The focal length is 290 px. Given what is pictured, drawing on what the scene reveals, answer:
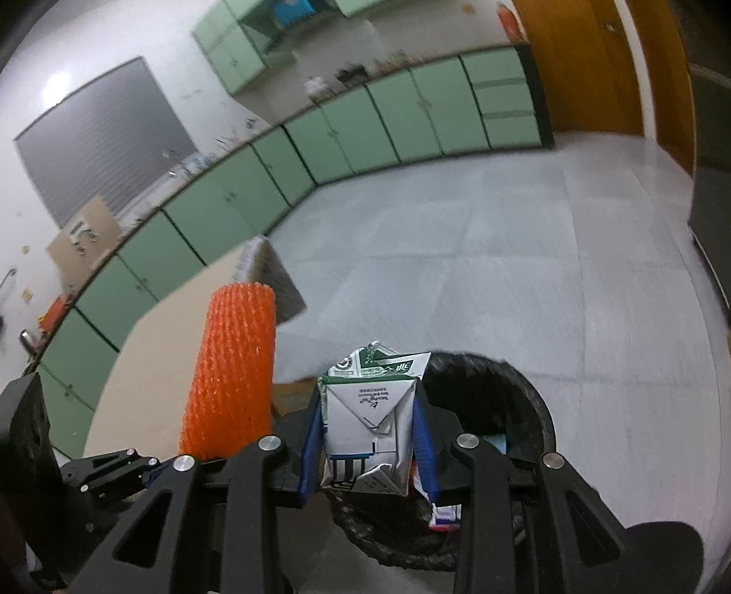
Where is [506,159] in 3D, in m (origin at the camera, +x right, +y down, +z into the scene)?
(0.948, -0.948, 1.666)

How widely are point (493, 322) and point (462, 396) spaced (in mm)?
450

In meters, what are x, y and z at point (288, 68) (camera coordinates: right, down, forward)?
(-0.801, -2.389, 2.274)

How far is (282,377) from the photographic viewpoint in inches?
41.62

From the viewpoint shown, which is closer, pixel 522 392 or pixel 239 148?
pixel 522 392

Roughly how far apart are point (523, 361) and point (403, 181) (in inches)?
64.69

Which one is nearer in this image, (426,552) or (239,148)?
(426,552)

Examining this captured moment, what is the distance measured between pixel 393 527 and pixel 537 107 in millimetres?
2150

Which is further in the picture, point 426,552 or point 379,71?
point 379,71

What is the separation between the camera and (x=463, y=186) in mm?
1588

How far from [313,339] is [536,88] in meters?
1.965

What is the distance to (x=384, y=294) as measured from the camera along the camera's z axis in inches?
45.58

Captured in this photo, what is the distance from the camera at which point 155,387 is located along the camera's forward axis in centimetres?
40.2

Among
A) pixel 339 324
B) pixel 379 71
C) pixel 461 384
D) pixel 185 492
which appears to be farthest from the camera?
pixel 379 71

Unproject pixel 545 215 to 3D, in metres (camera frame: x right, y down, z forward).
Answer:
(0.799, -0.375, 1.095)

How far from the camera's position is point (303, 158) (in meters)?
2.532

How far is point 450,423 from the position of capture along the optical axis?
0.304 ft

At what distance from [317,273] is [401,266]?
487mm

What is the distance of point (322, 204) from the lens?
236.7cm

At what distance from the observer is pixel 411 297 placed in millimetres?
1080

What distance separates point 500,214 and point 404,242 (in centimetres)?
48.9

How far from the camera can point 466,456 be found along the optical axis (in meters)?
0.073

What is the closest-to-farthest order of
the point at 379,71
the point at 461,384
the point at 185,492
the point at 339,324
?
1. the point at 185,492
2. the point at 461,384
3. the point at 339,324
4. the point at 379,71
